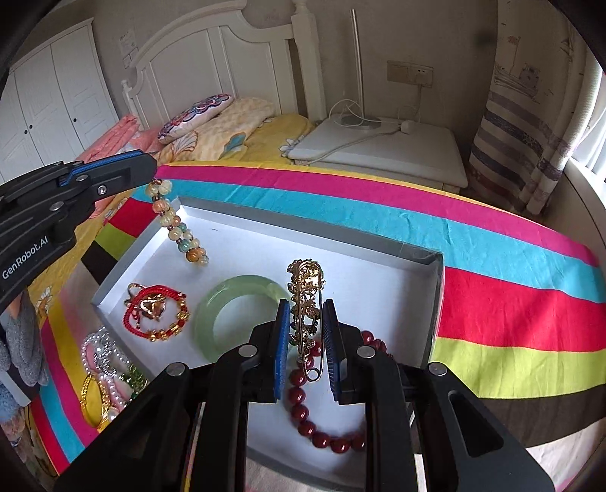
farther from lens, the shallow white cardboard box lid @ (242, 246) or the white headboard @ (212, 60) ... The white headboard.
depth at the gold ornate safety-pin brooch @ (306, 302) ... 12.6 centimetres.
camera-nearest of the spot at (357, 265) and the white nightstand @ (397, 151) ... The spot at (357, 265).
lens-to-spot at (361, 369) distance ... 7.1 centimetres.
